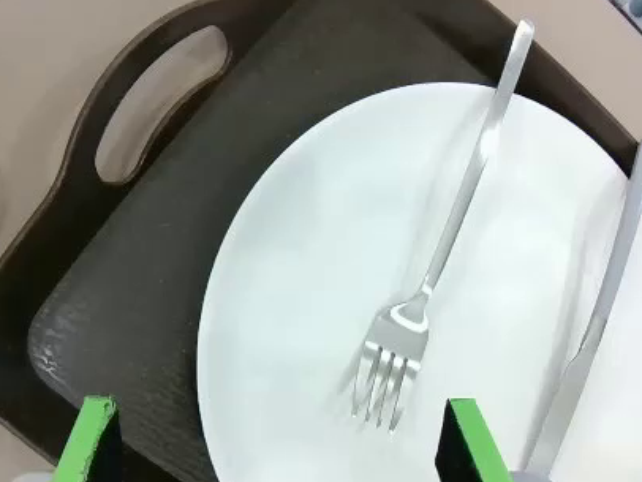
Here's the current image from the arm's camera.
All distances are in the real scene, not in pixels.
The direct distance between the spot at pixel (522, 337) and the spot at pixel (394, 7) works out to 18.0 centimeters.
The direct distance between the spot at pixel (272, 157) and the spot at pixel (625, 185) works out to 18.8 centimeters.
The direct distance between the spot at pixel (317, 217) and the spot at pixel (426, 394) works out to 9.2 centimeters.
In this photo, of the spot at pixel (426, 394) and the spot at pixel (394, 7), the more distant one is the spot at pixel (394, 7).
Comparing how far the spot at pixel (97, 348) and the spot at pixel (625, 185) are from the camera, the farther is the spot at pixel (625, 185).
